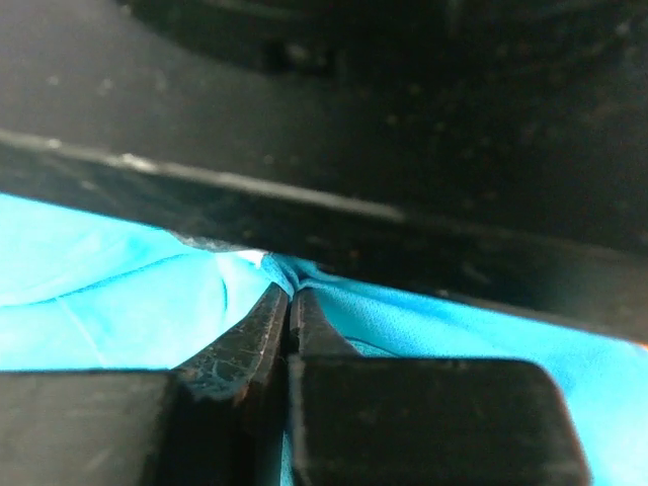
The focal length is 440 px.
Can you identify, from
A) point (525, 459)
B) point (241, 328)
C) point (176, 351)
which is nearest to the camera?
point (525, 459)

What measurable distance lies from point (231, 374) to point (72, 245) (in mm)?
223

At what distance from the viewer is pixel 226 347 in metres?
0.09

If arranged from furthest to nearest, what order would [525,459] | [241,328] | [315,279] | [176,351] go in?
[176,351]
[315,279]
[241,328]
[525,459]

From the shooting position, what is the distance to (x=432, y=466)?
30mm

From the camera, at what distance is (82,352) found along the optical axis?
9.50 inches

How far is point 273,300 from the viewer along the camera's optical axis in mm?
123

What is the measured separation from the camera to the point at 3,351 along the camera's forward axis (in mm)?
240

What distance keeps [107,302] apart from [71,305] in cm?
2.2

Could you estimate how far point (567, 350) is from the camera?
0.621 feet

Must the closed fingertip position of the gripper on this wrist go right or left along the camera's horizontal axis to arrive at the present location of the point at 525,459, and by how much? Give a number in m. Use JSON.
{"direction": "right", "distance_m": 0.025}

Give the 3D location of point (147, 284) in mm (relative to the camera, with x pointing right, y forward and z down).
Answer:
(-103, 248, 24)

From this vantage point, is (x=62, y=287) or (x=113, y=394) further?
(x=62, y=287)

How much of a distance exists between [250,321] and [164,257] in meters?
0.15

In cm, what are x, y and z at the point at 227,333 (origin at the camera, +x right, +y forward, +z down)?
(-2.2, 9.8, 2.0)

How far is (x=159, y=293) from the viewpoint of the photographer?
24.7cm

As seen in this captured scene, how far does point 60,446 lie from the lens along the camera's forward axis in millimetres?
30

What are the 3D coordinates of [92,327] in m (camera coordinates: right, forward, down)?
(-0.133, 0.244, 0.049)

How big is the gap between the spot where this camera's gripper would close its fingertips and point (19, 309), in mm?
196

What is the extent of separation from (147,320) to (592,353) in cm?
22.4

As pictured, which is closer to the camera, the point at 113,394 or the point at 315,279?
the point at 113,394

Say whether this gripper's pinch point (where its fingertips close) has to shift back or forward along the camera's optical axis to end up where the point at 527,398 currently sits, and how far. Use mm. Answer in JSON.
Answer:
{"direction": "back", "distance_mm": 116}

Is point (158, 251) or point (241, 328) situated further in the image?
point (158, 251)

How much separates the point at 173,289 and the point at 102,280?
42 millimetres

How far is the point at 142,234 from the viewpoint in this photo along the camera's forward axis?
23.9cm

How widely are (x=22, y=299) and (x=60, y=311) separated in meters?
0.02

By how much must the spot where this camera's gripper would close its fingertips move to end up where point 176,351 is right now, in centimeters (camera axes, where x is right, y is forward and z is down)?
(-7.1, 9.0, 4.4)
